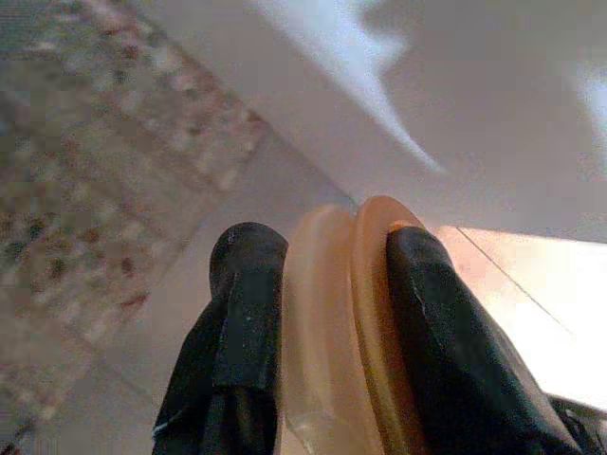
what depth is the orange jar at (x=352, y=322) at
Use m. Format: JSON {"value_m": 0.068}
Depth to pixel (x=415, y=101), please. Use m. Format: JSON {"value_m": 0.213}
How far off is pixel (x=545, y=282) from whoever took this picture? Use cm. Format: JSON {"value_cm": 70.6}
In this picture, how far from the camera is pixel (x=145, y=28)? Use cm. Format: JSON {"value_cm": 60.6}
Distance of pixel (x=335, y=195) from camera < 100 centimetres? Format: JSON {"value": true}
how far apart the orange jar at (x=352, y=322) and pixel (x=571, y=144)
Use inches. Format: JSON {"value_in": 5.5}
